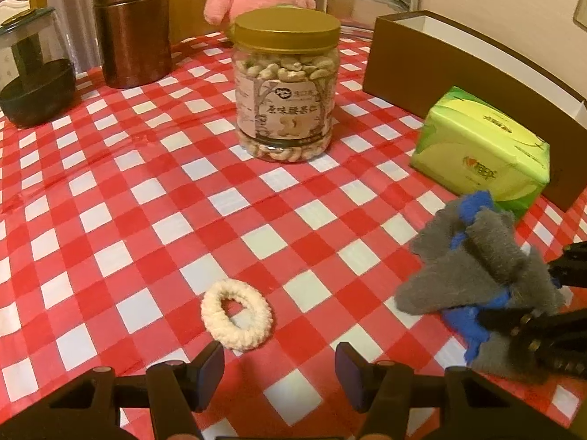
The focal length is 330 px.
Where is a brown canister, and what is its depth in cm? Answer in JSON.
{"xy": [129, 17], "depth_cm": 31.5}
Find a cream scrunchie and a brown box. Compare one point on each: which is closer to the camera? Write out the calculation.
Cream scrunchie: pixel (235, 338), depth ≈ 19.9 cm
Brown box: pixel (422, 52), depth ≈ 31.9 cm
Depths: 19.9 < 31.9
Answer: cream scrunchie
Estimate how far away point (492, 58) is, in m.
0.413
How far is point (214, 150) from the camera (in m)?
0.321
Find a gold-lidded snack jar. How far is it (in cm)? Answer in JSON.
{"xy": [287, 60], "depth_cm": 22.8}
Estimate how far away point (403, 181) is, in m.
0.312
